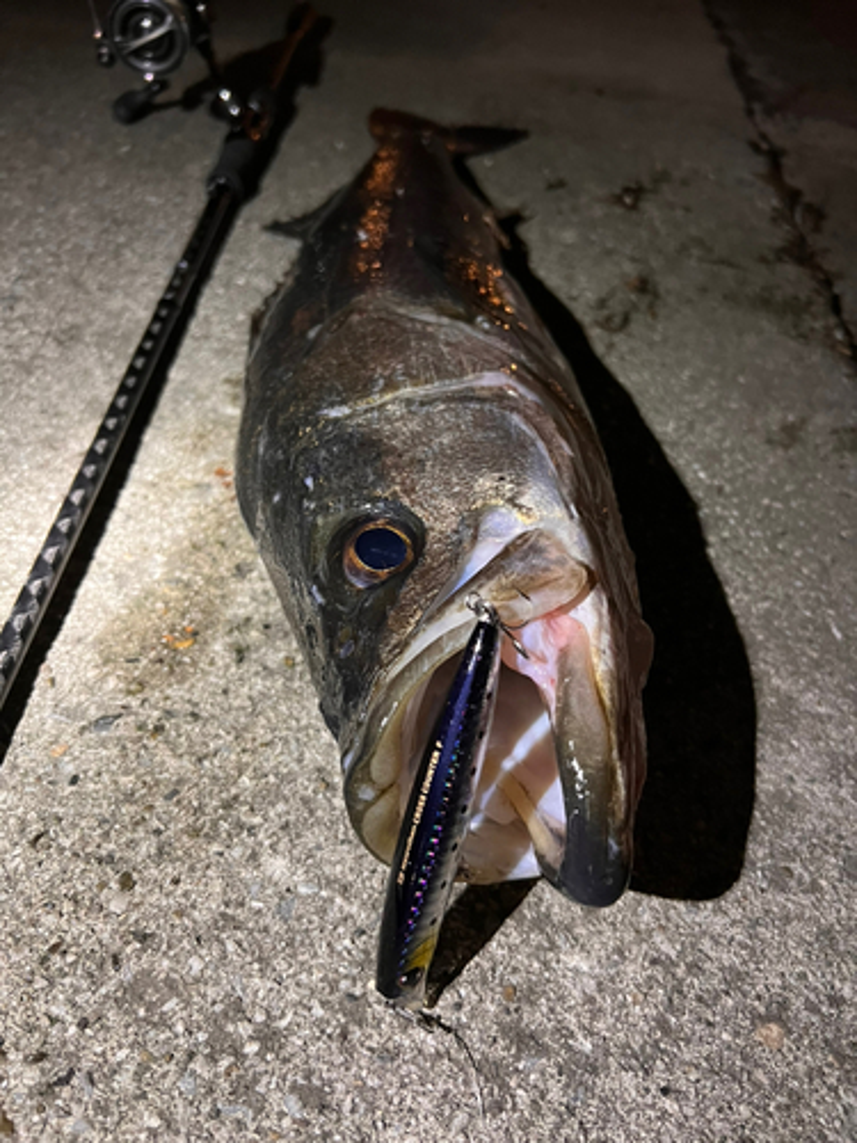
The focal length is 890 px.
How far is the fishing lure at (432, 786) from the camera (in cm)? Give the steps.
Edges: (485, 607), (392, 1002)
Physical size ≈ 11.1 cm
Apparent size = sqrt((485 - 392)^2 + (1002 - 607)^2) = 406 px
Distance from the camera = focal length * physical size / apparent size = 890 * 11.1 / 406 = 24.3 cm
